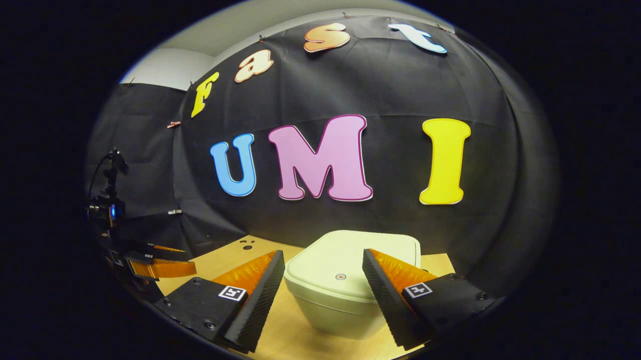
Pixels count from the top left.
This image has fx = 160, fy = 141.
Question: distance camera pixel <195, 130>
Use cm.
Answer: 68.4 centimeters

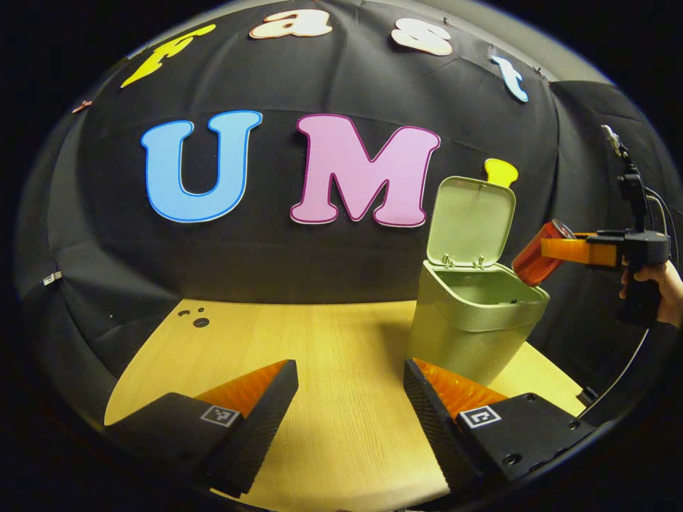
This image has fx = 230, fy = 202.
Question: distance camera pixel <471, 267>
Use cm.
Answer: 43.5 centimeters

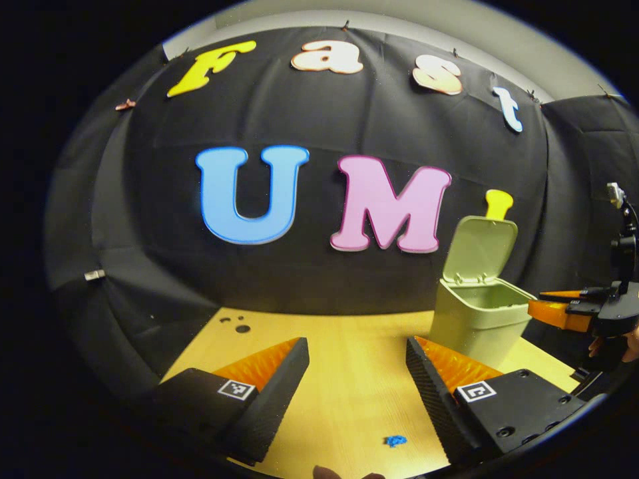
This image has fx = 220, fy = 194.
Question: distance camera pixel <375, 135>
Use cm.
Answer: 53.3 centimeters

